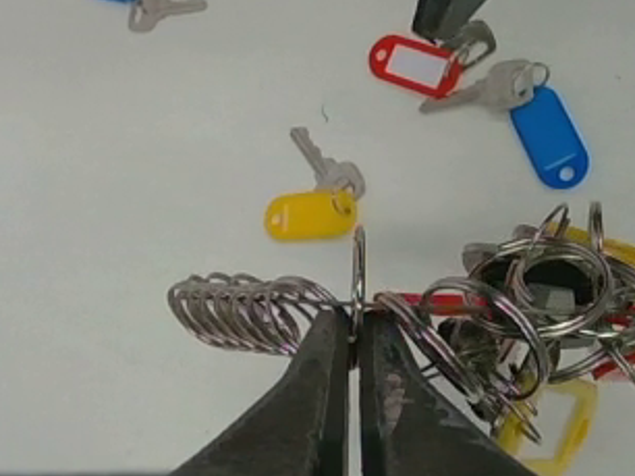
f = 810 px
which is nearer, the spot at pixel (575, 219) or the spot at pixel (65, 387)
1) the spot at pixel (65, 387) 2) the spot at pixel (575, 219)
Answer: 2) the spot at pixel (575, 219)
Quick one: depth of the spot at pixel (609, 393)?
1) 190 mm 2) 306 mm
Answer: 2) 306 mm
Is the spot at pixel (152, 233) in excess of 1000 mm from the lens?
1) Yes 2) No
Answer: 2) No
